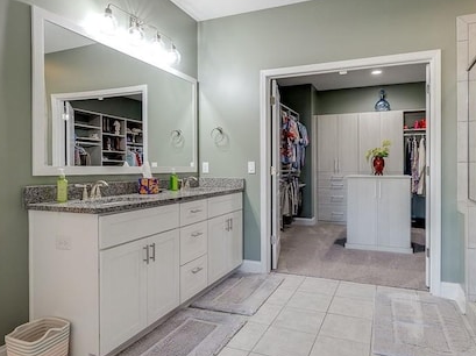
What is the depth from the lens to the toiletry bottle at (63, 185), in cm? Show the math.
Opposite edges: (62, 168), (62, 202)
Actual size across the view ≈ 20.9 cm
Size in the image = 202 - 168 = 34 px
Focal length ≈ 300 px
Depth = focal length * actual size / size in the image = 300 * 20.9 / 34 = 184.4 cm
